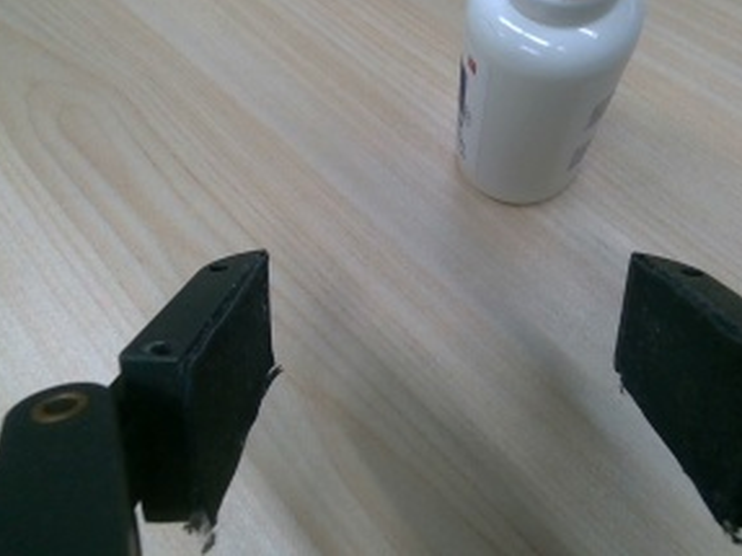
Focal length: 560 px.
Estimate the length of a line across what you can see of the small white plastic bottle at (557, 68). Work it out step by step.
Real span ≈ 2.9 cm
Edges: (461, 64), (621, 72)
Span in the image = √((621 − 461)² + (72 − 64)²) = 160 px
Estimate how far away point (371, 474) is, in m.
0.117
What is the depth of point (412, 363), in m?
0.125
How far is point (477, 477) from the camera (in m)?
0.116
